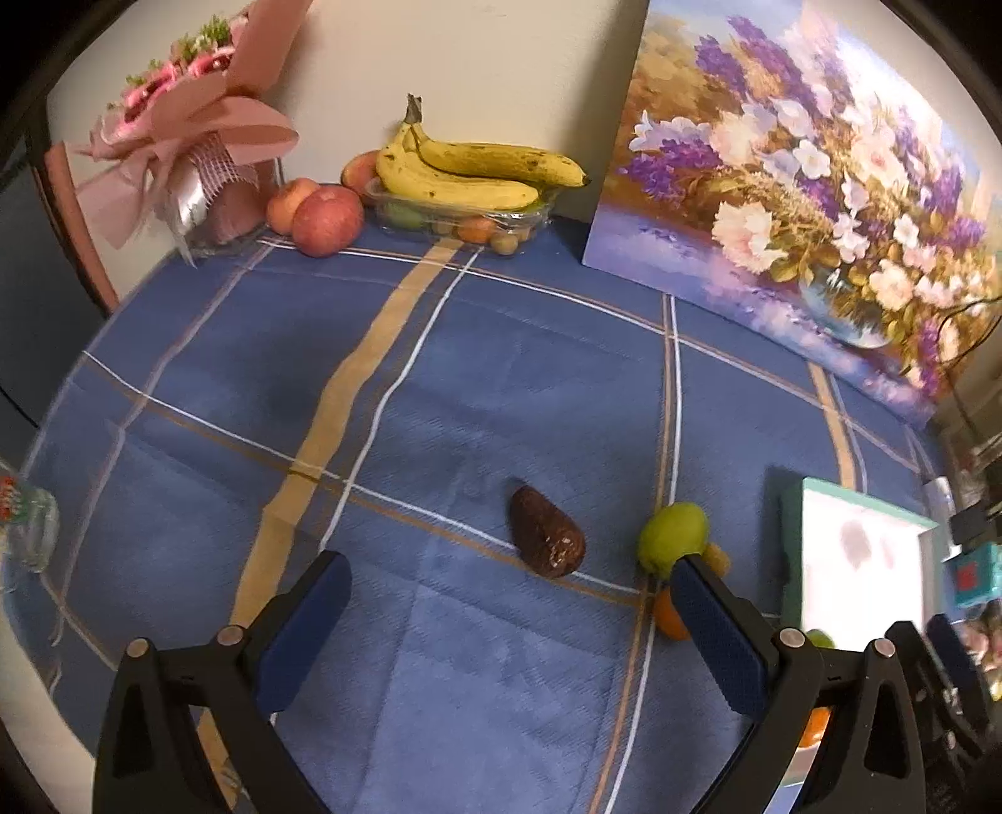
[INFO] measured distance the brown wrinkled date @ column 548, row 538 to the flower painting @ column 784, row 185 (cm): 37.3
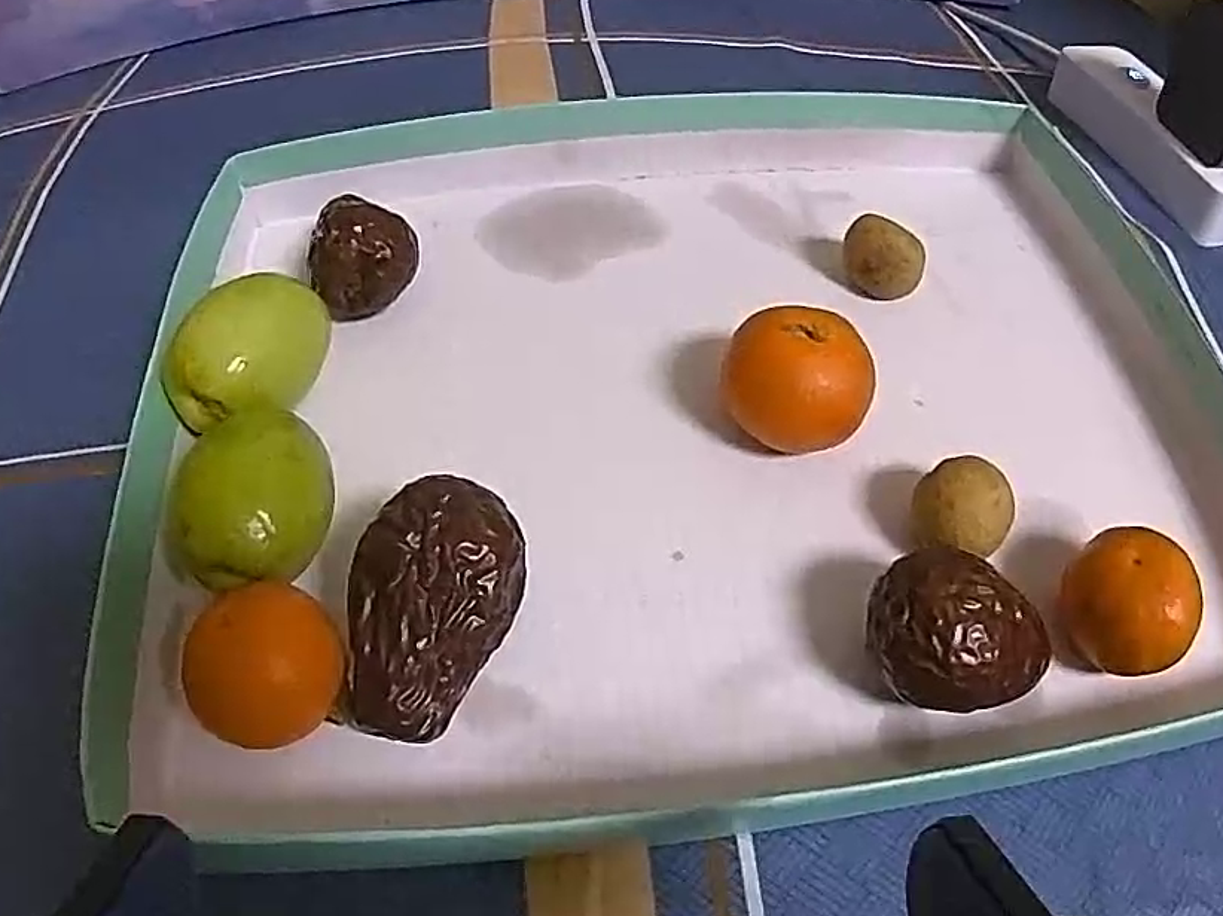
[INFO] measured distance the tray @ column 677, row 680 to the orange @ column 801, row 378 (cm): 7.6
